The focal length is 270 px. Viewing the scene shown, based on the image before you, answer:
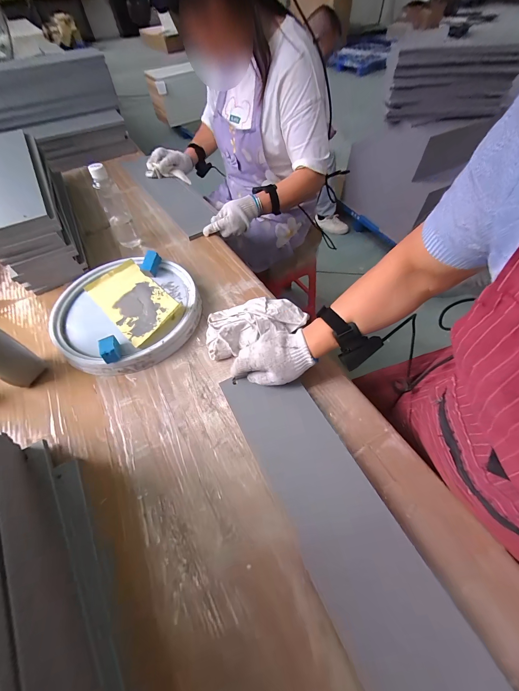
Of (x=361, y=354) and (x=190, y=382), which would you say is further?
(x=190, y=382)

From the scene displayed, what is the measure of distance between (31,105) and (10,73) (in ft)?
0.407

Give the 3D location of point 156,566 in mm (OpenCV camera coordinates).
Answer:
(-134, 289, 352)

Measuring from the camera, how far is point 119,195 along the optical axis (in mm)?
659

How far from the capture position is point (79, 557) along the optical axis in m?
0.351

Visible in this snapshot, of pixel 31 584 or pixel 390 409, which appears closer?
pixel 31 584

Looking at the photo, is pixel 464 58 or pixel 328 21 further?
pixel 328 21

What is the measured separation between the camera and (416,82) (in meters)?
1.323

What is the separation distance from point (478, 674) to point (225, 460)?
35.4cm

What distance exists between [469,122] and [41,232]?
6.557 feet

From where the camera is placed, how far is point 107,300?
0.593 metres

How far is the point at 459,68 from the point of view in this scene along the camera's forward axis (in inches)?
51.95

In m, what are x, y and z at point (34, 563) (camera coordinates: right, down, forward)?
(-0.280, 0.272, 0.336)

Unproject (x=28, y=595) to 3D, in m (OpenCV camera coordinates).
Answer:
(-0.271, 0.293, 0.316)

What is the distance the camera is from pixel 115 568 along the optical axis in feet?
1.145

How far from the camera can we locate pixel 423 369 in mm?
508

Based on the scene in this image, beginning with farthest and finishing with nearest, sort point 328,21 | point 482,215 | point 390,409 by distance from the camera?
point 328,21
point 390,409
point 482,215

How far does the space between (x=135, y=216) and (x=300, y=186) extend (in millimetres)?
492

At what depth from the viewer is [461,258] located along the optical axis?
0.888 feet

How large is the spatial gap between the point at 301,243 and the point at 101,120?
888 millimetres

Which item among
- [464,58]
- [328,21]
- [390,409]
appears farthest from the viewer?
[328,21]

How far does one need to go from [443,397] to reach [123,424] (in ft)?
1.603

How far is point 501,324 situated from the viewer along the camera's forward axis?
188mm
